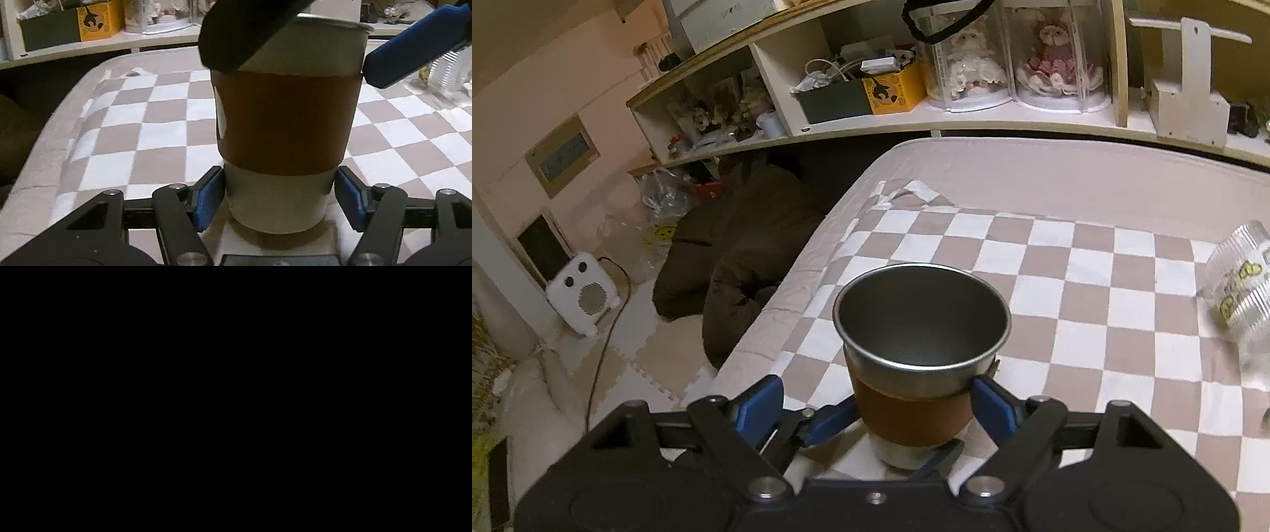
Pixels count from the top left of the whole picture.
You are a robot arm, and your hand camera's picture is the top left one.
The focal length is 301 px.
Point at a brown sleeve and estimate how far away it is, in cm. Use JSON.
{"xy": [286, 119], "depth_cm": 11.2}
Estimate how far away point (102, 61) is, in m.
0.618
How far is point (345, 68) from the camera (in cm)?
11.1
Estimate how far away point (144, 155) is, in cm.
20.4
